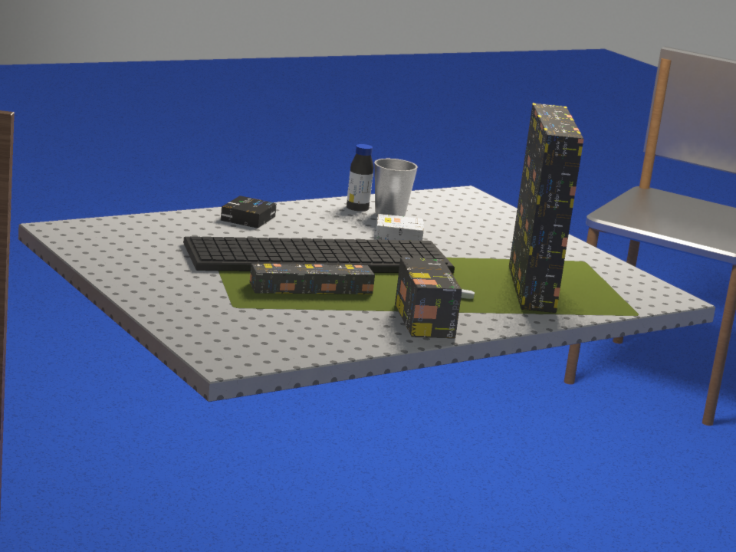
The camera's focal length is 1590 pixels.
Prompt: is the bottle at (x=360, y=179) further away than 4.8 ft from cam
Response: yes

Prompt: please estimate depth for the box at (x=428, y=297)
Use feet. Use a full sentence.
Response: The picture puts the box at (x=428, y=297) at a depth of 7.7 ft.

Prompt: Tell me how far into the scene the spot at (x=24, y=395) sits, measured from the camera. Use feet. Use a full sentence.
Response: The spot at (x=24, y=395) has a depth from the camera of 12.4 ft.

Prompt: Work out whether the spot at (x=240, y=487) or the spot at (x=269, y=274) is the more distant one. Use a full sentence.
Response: Of the spot at (x=240, y=487) and the spot at (x=269, y=274), the one farther from the camera is the spot at (x=240, y=487).

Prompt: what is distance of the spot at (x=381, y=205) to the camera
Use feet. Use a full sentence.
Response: The camera depth at the spot at (x=381, y=205) is 9.5 ft.

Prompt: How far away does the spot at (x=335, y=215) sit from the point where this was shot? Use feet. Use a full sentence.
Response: The spot at (x=335, y=215) lies at roughly 9.5 ft from the camera.

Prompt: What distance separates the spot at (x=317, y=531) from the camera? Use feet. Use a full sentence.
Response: Along the camera's viewing axis, the spot at (x=317, y=531) is 10.9 ft out.

